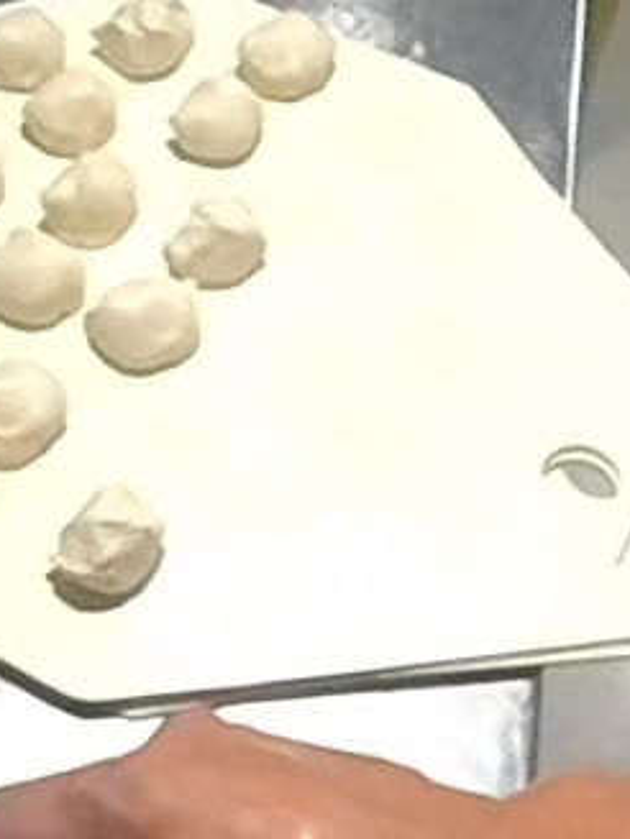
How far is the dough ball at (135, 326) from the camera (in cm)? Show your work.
Edges: (85, 328), (200, 328)
True span ≈ 5.5 cm
Apparent span = 200 - 85 = 115 px
Focal length ≈ 1500 px
Depth = focal length * true span / apparent span = 1500 * 5.5 / 115 = 71.7 cm
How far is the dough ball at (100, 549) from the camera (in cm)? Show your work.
Edges: (134, 494), (57, 582)
True span ≈ 5.1 cm
Apparent span = sqrt((134 - 57)^2 + (582 - 494)^2) = 117 px
Depth = focal length * true span / apparent span = 1500 * 5.1 / 117 = 65.4 cm
